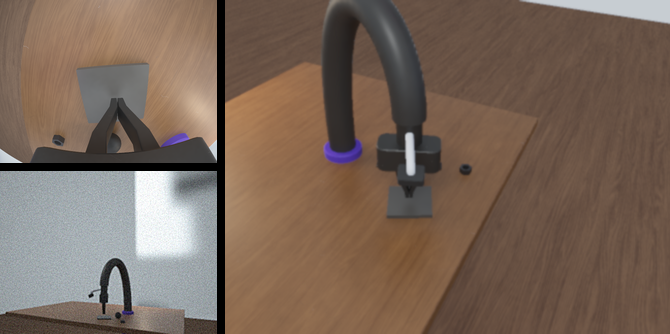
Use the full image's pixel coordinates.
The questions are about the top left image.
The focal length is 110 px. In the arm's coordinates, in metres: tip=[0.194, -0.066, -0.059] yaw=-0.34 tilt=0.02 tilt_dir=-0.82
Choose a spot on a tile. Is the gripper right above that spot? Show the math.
Tile: at (113, 86)
Spot straight below the gripper: (115, 97)
Offset right in the picture ≈ -0.004 m
Offset up in the picture ≈ 0.018 m
Picture right, in the arm's axes = (cos(yaw), sin(yaw)) = (cos(-0.34), sin(-0.34)) = (0.943, -0.333)
Picture up, in the arm's axes = (-sin(yaw), cos(yaw)) = (0.333, 0.943)
Move = offset right · picture right + offset up · picture up = -0.004 · (0.943, -0.333) + 0.018 · (0.333, 0.943) = (0.002, 0.018) m
Goal = tip + move = (0.194, -0.066) + (0.002, 0.018) = (0.196, -0.048) m
Length of the move = √(0.002² + 0.018²) = 0.018 m
Lined up (within 0.02 m)? 0.018 < 0.02, so yes
